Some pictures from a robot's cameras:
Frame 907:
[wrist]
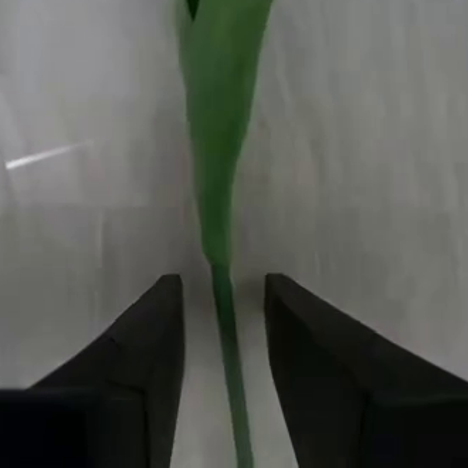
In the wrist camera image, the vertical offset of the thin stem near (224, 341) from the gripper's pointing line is 0.011 meters down.
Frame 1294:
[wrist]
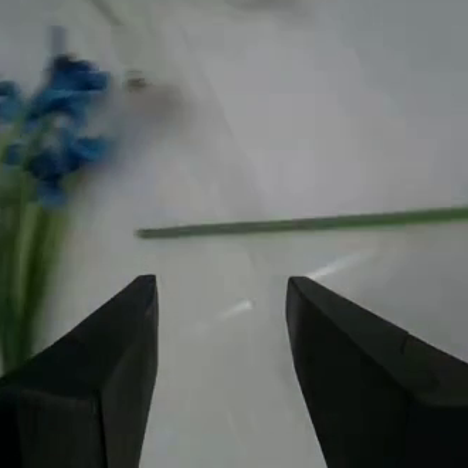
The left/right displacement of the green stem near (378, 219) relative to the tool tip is 0.064 meters to the right.
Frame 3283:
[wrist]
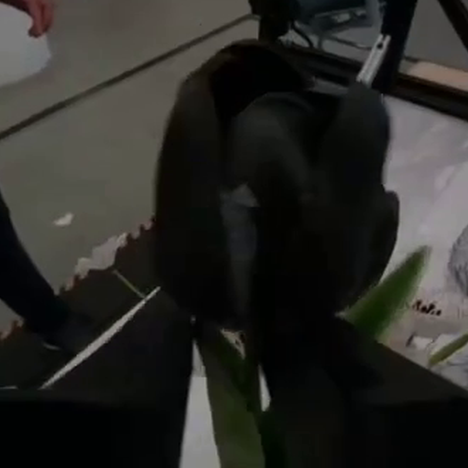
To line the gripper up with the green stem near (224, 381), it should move 0.001 meters to the left and 0.015 meters down.
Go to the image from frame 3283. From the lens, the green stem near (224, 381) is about 0.102 meters away.
